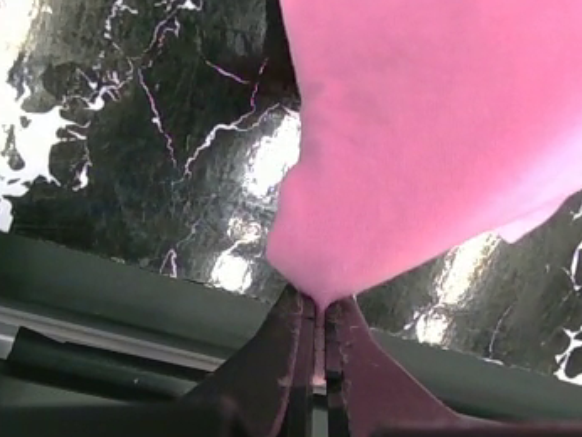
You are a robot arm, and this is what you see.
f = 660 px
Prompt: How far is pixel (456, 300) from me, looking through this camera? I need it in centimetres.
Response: 27.9 centimetres

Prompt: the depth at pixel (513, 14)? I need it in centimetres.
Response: 21.3 centimetres

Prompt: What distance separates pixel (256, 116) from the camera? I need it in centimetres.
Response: 23.8 centimetres

